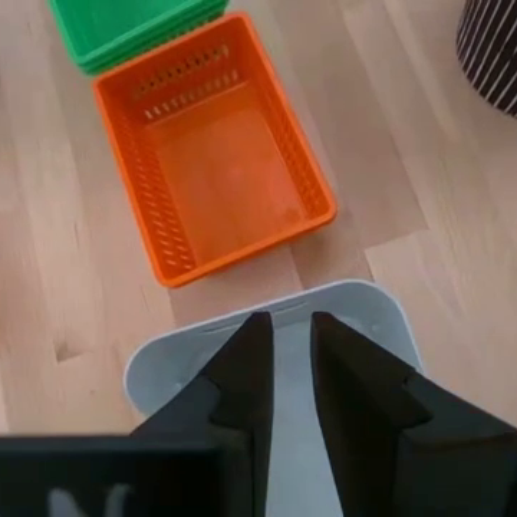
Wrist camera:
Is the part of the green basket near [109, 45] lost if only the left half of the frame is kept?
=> no
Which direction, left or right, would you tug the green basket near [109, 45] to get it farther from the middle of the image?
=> left
